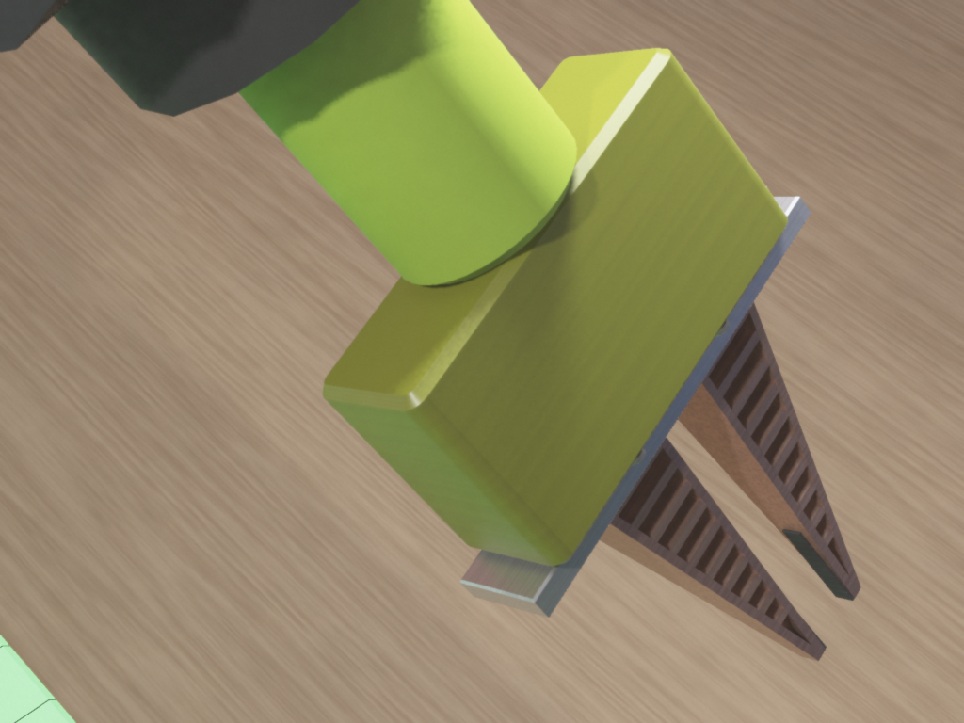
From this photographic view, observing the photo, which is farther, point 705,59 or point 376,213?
point 705,59

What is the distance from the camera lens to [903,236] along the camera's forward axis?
63.79 inches

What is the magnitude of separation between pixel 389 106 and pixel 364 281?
4.150ft

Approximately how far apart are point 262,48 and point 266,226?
4.408 feet

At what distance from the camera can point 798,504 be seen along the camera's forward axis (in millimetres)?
396

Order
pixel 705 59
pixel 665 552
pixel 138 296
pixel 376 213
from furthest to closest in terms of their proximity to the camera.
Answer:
pixel 705 59
pixel 138 296
pixel 665 552
pixel 376 213

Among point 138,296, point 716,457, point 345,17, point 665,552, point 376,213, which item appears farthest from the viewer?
point 138,296

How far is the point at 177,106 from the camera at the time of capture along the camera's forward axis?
0.970 ft

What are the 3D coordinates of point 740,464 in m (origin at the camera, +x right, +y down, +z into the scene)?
(0.057, 0.023, 0.390)

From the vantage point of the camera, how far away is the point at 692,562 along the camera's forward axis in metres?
0.37

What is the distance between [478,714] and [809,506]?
2.937 ft

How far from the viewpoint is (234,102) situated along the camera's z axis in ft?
5.69

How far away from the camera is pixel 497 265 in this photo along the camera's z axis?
0.33 metres

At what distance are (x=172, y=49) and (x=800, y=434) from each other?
17.5cm

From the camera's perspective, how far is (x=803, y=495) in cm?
39.7

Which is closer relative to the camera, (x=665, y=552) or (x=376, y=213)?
(x=376, y=213)

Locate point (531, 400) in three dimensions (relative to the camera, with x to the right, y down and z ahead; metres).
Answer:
(0.009, 0.007, 0.331)

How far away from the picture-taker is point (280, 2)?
278mm

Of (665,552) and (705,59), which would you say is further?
(705,59)

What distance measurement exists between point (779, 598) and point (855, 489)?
3.440 ft

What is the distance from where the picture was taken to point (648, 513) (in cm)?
36.2

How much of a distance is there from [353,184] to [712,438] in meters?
0.11

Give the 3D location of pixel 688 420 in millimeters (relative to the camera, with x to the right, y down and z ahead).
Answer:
(45, 13, 387)
